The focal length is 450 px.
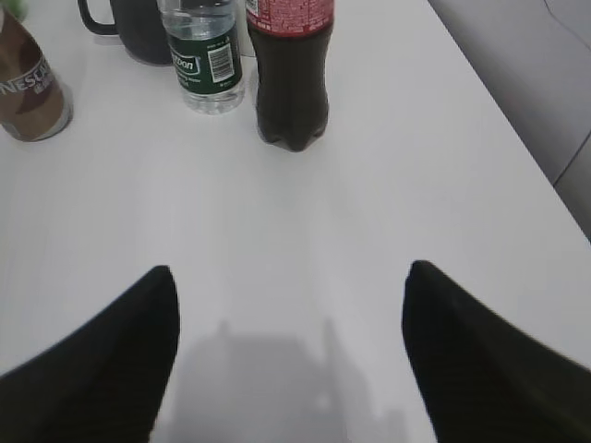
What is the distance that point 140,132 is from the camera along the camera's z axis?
38.7 cm

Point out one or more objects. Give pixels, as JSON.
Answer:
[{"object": "water bottle", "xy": [201, 55]}]

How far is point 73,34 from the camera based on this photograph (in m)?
0.48

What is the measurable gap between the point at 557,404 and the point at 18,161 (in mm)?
409

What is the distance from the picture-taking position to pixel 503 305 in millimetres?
289

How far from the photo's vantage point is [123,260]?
1.027 feet

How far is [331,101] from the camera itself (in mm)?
408

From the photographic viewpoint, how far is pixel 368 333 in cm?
27.9

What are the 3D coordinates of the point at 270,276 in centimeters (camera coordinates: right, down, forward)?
(-1.8, 4.8, 30.4)

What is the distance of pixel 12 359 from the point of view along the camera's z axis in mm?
275

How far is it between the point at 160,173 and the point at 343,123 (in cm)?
15.9

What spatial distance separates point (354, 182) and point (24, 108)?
257 mm

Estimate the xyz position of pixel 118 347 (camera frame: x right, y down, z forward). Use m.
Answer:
(-0.033, 0.026, 0.085)

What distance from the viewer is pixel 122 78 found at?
0.43m

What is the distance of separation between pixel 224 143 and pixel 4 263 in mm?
180

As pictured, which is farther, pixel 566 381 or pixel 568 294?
pixel 568 294

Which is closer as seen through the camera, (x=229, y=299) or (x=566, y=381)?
(x=566, y=381)

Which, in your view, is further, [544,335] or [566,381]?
[544,335]
